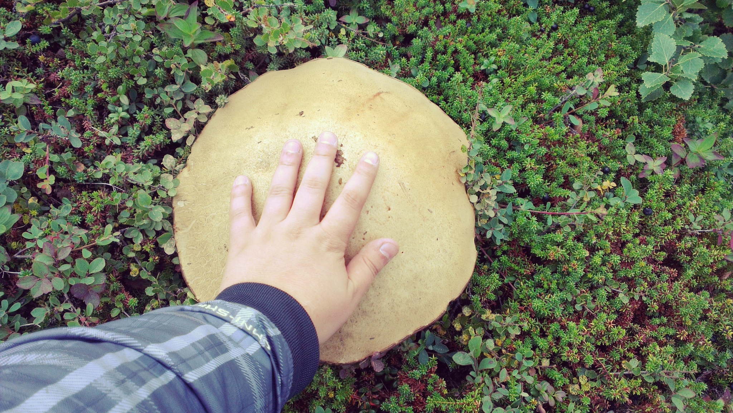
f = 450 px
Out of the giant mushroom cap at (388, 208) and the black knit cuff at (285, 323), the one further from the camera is the giant mushroom cap.
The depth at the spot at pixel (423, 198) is 0.392 m.
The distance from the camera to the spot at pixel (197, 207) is 0.405 m.
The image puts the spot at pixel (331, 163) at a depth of 0.378 m.
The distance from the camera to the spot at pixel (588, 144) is 0.513 m.
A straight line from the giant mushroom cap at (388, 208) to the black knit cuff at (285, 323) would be 0.127 m long.
